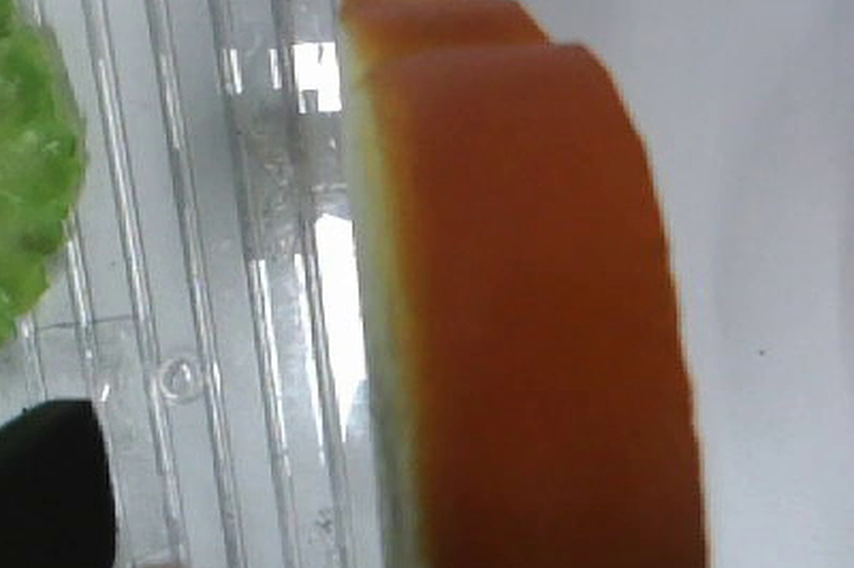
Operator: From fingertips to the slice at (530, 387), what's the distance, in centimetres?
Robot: 5.5
